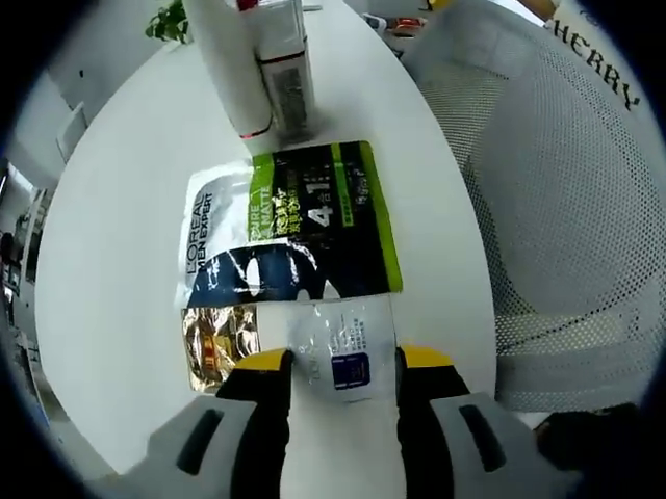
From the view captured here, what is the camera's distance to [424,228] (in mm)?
144

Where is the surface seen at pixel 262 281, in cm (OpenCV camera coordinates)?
(-4.7, 2.0, 13.2)

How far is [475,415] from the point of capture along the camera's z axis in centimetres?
4.3

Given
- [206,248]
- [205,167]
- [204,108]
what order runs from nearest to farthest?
1. [206,248]
2. [205,167]
3. [204,108]

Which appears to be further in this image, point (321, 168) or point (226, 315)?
point (321, 168)

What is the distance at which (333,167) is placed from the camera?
0.156 metres

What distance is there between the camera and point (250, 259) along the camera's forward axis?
13.6 centimetres

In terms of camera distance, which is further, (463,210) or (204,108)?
(204,108)

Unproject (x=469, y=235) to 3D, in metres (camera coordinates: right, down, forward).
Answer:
(0.097, -0.010, 0.142)

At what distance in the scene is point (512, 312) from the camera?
0.399ft

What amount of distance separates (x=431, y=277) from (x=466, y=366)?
0.069 m

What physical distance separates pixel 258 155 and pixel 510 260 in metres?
0.213

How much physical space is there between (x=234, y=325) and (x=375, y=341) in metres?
0.089

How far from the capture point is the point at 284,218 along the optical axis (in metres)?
0.143

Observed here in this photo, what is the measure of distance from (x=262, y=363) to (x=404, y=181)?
0.149 meters

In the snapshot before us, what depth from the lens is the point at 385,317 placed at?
0.127 metres

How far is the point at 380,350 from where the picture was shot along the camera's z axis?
0.121 metres

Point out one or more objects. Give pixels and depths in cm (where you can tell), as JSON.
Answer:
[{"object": "white sachet", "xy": [337, 337], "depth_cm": 12.4}, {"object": "white round table", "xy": [114, 229]}, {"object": "gold sachet", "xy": [213, 343], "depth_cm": 12.1}, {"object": "grey mesh chair", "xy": [562, 208]}, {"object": "white box-like bottle", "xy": [286, 73], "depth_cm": 10.1}, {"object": "white tube", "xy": [234, 73], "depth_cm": 8.3}]
